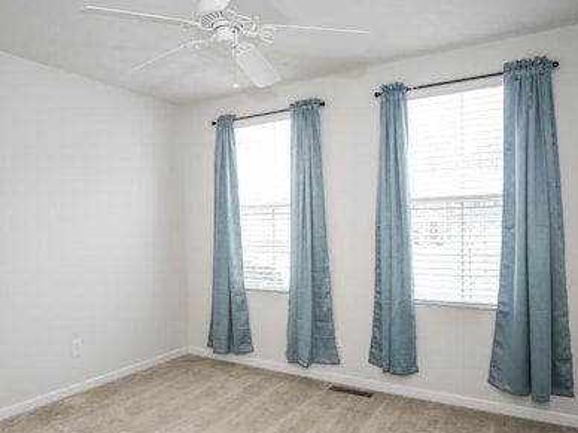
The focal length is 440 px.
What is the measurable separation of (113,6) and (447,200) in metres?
2.65

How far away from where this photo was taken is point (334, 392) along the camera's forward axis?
11.9 ft

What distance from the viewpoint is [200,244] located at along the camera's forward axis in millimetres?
4643

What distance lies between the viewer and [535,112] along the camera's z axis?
3085 mm

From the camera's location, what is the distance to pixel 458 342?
3414 millimetres

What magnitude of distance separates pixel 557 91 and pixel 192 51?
98.9 inches

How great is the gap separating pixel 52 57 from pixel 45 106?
15.5 inches

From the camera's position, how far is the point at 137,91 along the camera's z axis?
4.12 metres

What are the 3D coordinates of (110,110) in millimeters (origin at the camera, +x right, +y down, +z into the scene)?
(-1637, -968, 3896)

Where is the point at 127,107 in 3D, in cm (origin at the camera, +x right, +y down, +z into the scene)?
(-155, -104, 407)

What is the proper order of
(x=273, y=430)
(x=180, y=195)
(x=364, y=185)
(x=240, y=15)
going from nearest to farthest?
(x=240, y=15) < (x=273, y=430) < (x=364, y=185) < (x=180, y=195)

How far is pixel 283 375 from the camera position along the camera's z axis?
4.01m

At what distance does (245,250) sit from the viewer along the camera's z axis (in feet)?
14.5

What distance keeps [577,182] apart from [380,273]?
56.5 inches

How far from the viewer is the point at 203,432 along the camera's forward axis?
2876 mm

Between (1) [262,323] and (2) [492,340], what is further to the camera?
(1) [262,323]

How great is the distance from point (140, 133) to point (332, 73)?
6.28 feet

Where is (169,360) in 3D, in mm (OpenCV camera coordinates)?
(-1226, 1457, 4392)

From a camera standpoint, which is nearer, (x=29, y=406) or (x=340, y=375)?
(x=29, y=406)

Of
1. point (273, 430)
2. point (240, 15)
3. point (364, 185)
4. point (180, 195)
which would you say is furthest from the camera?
point (180, 195)

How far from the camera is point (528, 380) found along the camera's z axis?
312cm

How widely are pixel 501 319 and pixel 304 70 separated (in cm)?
242

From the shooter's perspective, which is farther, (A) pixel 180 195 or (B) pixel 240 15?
(A) pixel 180 195
